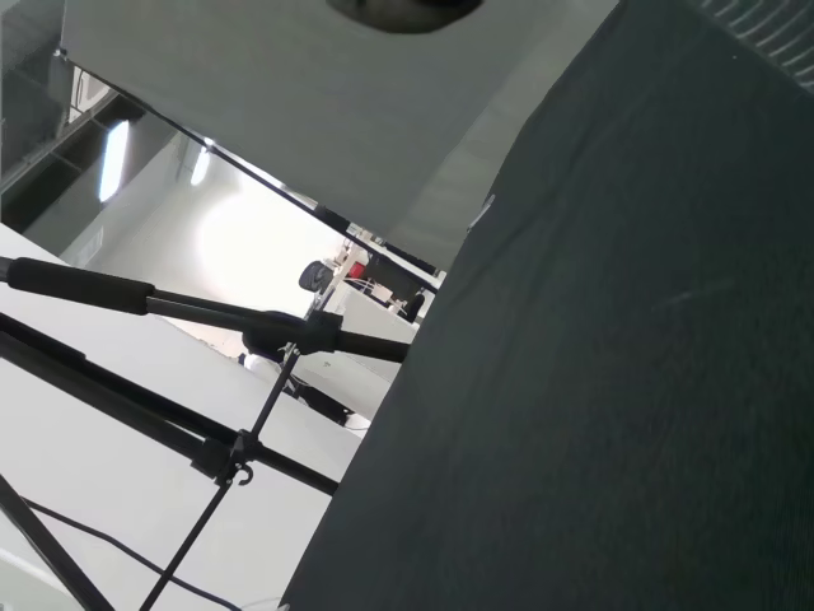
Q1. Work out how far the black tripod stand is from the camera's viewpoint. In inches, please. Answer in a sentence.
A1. The range from the camera to the black tripod stand is 31.1 in.

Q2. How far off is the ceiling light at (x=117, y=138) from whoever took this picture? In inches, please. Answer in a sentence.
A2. The range from the camera to the ceiling light at (x=117, y=138) is 270.2 in.

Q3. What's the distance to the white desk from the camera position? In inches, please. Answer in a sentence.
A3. The distance between the lens and the white desk is 118.6 in.

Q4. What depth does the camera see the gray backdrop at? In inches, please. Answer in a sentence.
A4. The gray backdrop sits 70.6 in from the camera.

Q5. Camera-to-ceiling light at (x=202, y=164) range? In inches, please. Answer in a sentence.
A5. The camera's distance to the ceiling light at (x=202, y=164) comes out to 287.3 in.

